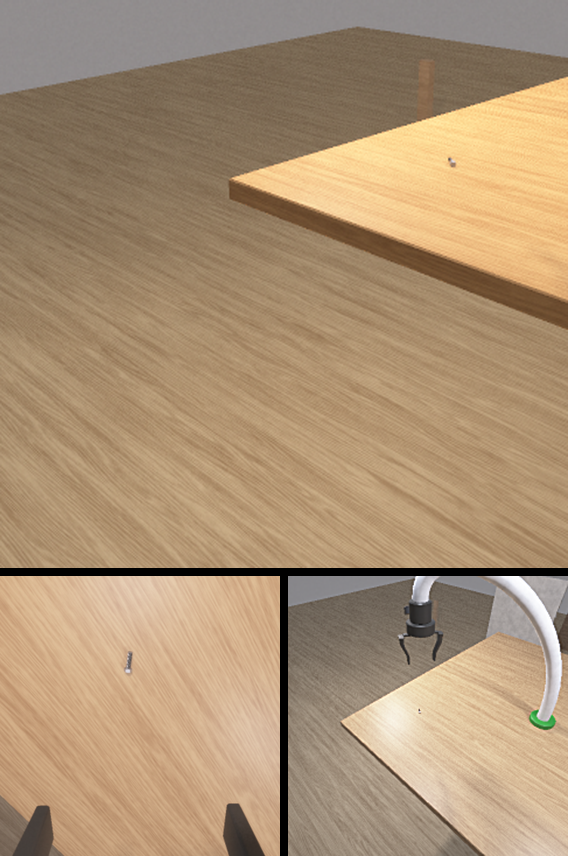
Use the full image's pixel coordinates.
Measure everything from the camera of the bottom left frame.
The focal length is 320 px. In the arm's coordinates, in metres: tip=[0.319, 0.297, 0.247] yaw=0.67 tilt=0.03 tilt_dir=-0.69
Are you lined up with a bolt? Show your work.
Bolt: pixel (128, 663)
Going straight down, the gripper lands at: (136, 658)
Offset right in the picture ≈ -0.009 m
Offset up in the picture ≈ -0.003 m
Picture right, in the arm's axes = (cos(yaw), sin(yaw)) = (cos(0.67), sin(0.67)) = (0.784, 0.621)
Picture up, in the arm's axes = (-sin(yaw), cos(yaw)) = (-0.621, 0.784)
Move = offset right × picture right + offset up × picture up = -0.009 × (0.784, 0.621) + (-0.003) × (-0.621, 0.784) = (-0.005, -0.008) m
New position = tip + move = (0.319, 0.297) + (-0.005, -0.008) = (0.314, 0.289) m
Distance to move = √((-0.005)² + (-0.008)²) = 0.009 m
Lined up (within 0.02 m)? 0.009 < 0.02, so yes
